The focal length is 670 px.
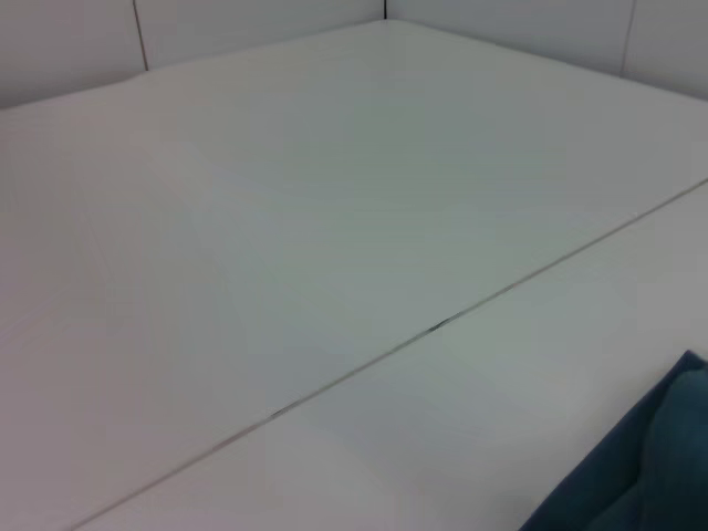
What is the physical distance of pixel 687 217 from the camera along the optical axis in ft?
1.61

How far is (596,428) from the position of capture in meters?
0.32

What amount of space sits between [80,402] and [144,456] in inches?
2.24

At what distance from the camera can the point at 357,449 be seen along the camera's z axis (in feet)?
1.03

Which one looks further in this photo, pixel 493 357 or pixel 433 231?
pixel 433 231

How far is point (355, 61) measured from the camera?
0.83m

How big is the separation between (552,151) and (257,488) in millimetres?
422

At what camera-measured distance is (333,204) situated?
1.720ft

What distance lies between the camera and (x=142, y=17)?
0.79 m

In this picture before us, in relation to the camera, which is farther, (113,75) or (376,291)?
(113,75)

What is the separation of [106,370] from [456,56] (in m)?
0.62

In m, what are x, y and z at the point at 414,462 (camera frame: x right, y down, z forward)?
(0.031, 0.088, 0.307)

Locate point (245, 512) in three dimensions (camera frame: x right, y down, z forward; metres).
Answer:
(-0.043, 0.103, 0.288)

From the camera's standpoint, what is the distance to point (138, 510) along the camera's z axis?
11.48 inches

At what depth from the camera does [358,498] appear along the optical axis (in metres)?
0.29

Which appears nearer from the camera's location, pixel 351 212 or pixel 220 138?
pixel 351 212

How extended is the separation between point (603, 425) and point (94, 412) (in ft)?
0.82
